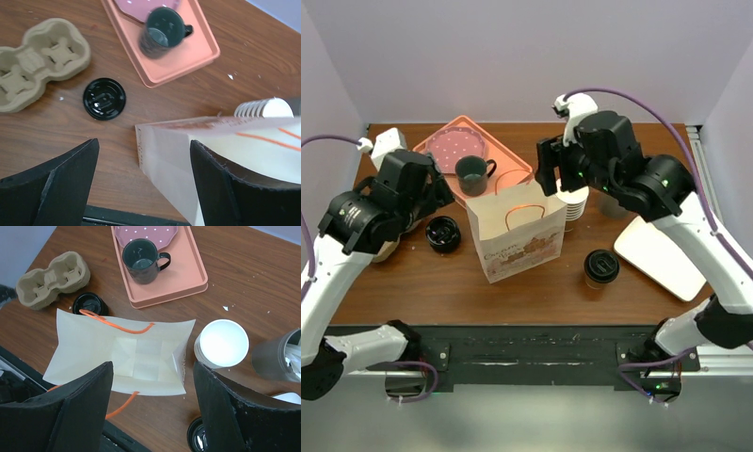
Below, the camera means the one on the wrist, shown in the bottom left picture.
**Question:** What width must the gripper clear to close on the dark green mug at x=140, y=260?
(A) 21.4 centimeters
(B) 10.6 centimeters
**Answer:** B

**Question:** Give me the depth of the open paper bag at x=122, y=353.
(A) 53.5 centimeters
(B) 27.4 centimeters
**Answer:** A

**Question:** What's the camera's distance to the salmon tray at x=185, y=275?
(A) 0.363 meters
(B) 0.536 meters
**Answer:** B

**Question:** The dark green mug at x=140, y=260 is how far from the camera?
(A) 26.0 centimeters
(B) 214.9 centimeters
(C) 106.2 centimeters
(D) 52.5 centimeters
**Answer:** D

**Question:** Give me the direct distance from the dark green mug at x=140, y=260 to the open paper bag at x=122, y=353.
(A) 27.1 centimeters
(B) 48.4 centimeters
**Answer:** A

